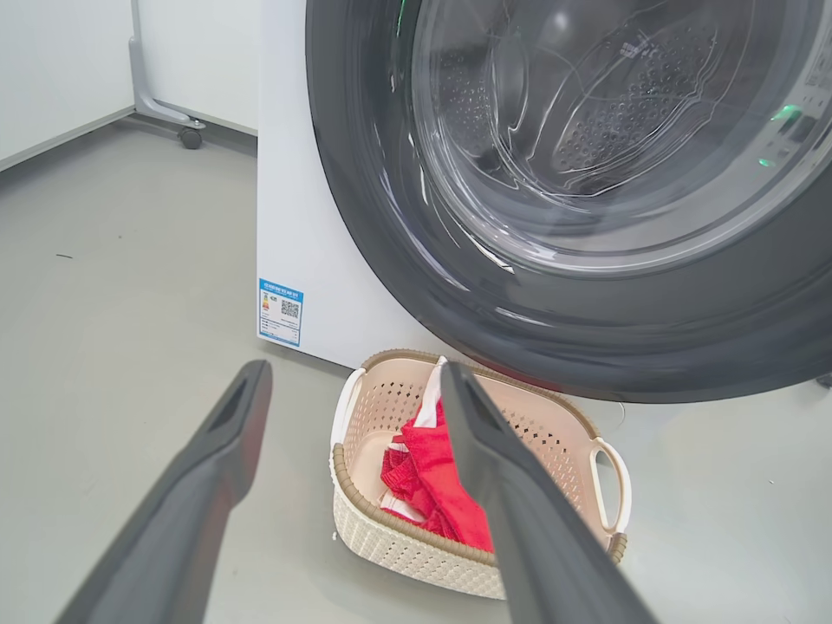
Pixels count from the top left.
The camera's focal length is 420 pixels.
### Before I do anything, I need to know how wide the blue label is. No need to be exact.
6 cm

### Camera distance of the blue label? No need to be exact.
59 cm

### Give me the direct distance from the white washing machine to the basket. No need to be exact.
33 cm

